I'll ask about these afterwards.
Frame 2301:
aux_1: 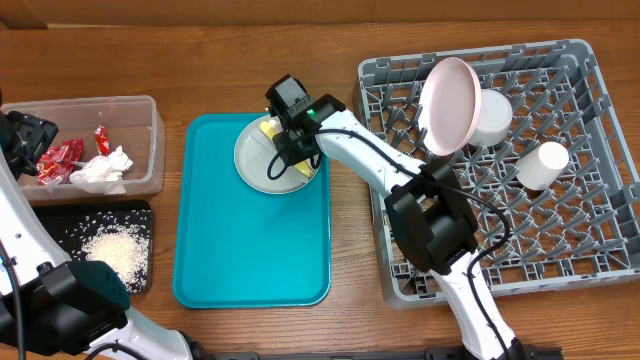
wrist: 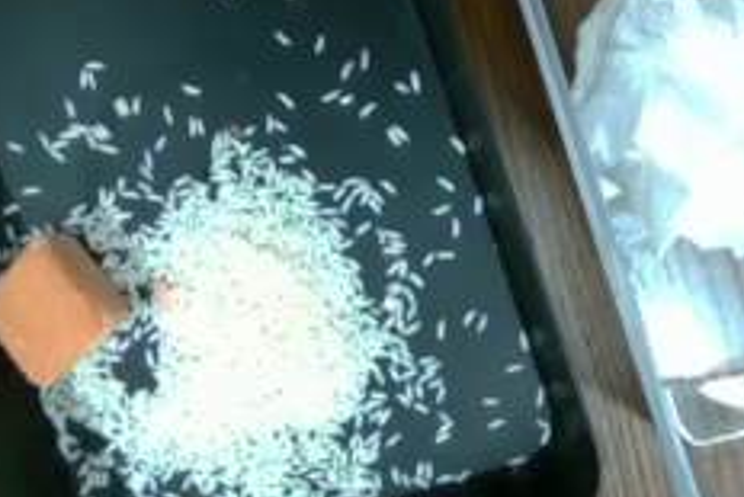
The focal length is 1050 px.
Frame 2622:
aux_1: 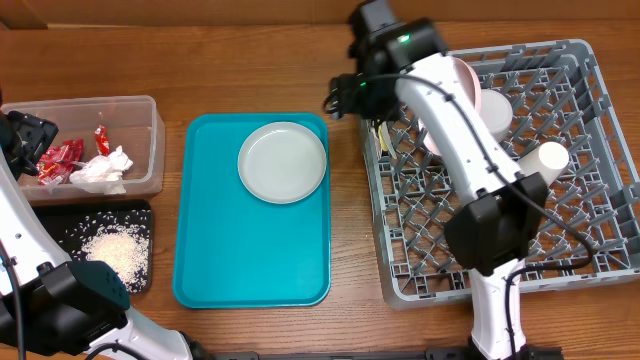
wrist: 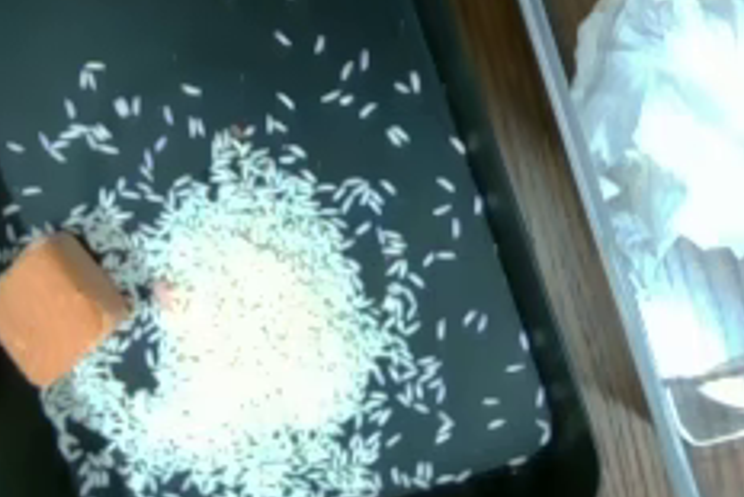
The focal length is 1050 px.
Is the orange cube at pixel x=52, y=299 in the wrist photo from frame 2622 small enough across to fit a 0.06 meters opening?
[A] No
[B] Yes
B
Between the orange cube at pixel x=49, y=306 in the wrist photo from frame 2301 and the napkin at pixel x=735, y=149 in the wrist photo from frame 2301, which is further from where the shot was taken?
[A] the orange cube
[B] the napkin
A
